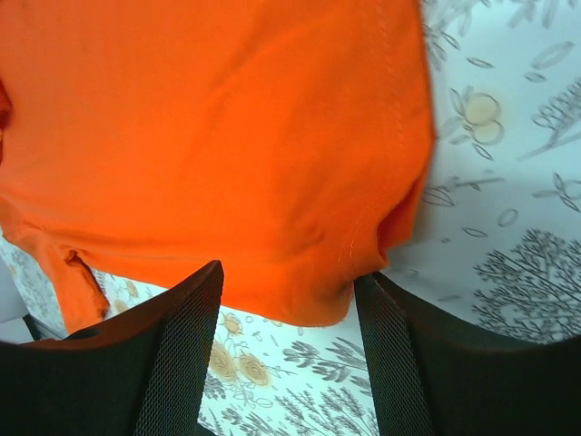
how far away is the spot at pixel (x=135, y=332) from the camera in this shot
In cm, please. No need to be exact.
Close to 7 centimeters.
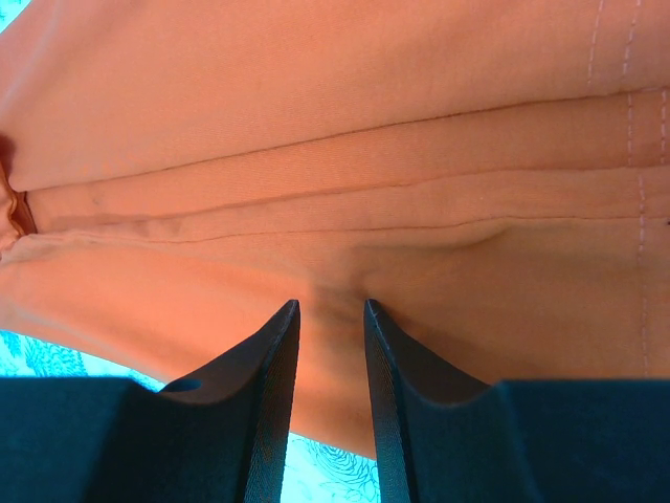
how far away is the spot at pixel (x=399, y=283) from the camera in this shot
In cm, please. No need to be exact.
Close to 14 centimeters.
